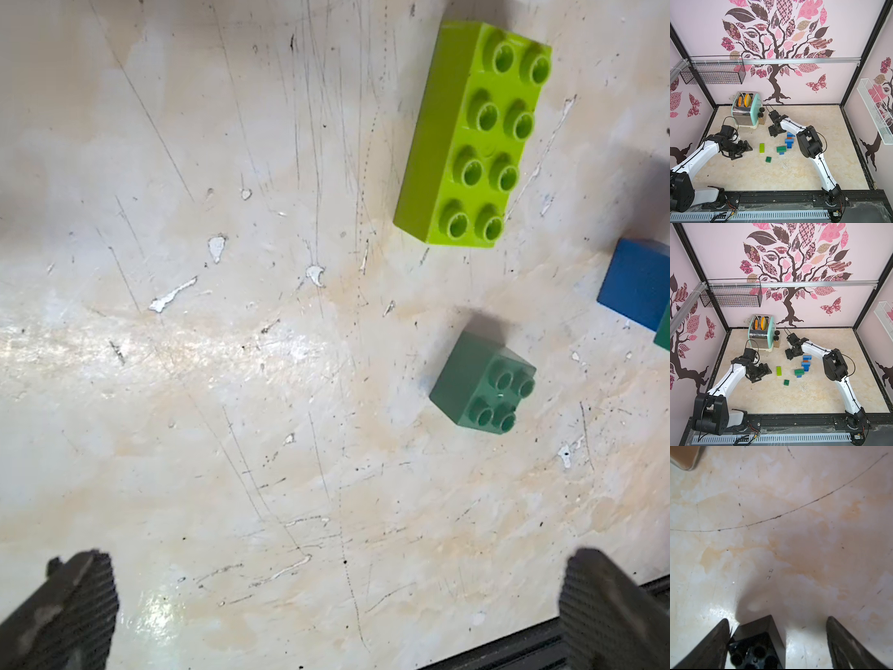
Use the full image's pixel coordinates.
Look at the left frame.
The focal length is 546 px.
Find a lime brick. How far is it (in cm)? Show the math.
Location: (474, 137)
Endpoints: (417, 123), (524, 149)
Apparent size = sqrt((524 - 417)**2 + (149 - 123)**2) = 110 px
Actual size ~ 3.6 cm
Depth = focal length * actual size / apparent size = 546 * 3.6 / 110 = 17.9 cm
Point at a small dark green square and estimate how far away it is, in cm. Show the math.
Location: (482, 382)
Endpoints: (461, 427), (505, 347)
Apparent size = sqrt((505 - 461)**2 + (427 - 347)**2) = 91 px
Actual size ~ 3.5 cm
Depth = focal length * actual size / apparent size = 546 * 3.5 / 91 = 21.0 cm
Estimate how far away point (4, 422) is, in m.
0.148
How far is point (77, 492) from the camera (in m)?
0.167
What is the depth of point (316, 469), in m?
0.215
